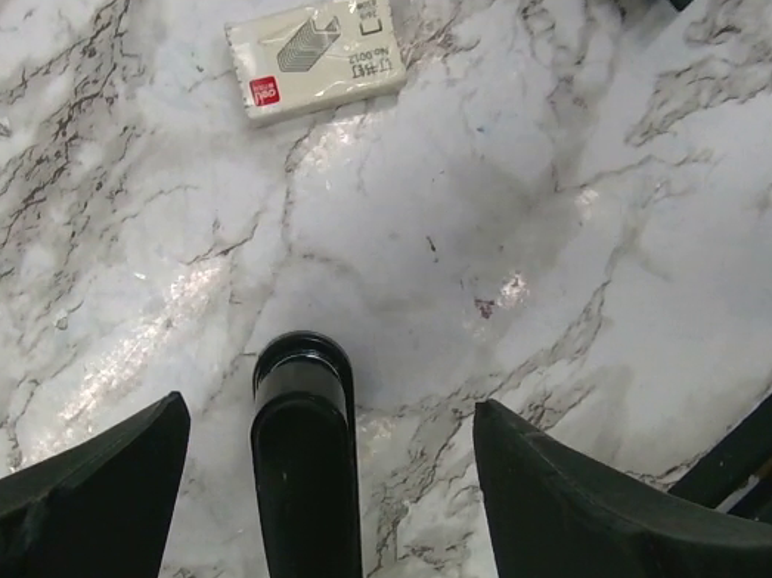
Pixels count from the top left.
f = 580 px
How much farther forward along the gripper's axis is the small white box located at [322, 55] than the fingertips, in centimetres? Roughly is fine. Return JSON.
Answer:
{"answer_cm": 11}
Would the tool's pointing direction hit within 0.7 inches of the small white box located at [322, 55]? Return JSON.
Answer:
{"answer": false}
